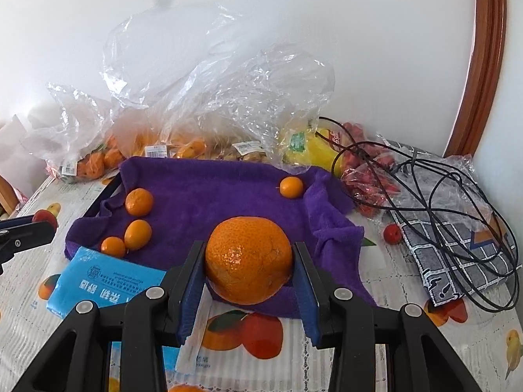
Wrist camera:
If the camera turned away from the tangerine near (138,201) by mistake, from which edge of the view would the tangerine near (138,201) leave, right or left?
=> left
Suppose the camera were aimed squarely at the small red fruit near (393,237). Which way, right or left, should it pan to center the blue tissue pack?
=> left
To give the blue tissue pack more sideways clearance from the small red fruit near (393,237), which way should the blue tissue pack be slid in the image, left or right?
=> left
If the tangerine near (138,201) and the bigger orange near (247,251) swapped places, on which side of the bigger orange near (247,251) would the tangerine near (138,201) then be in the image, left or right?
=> right
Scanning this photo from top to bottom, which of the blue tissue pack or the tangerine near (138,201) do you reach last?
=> the blue tissue pack
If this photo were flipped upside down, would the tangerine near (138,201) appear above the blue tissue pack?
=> no
